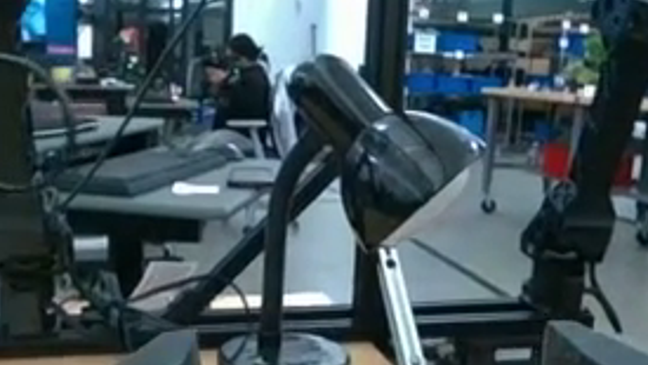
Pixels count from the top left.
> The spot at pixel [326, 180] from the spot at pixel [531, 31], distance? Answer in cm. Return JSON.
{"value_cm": 539.8}
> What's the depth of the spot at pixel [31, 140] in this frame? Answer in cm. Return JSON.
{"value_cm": 66.6}
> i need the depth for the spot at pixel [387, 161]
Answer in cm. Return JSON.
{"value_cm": 59.1}
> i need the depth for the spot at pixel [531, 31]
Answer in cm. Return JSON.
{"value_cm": 575.9}
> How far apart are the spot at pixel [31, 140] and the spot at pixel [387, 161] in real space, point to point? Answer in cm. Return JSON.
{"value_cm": 31.6}
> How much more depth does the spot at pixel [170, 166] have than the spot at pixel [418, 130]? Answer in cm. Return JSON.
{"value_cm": 78.8}
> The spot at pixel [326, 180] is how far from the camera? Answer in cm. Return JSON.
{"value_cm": 70.2}
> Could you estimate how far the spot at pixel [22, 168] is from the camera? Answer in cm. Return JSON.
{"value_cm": 66.5}
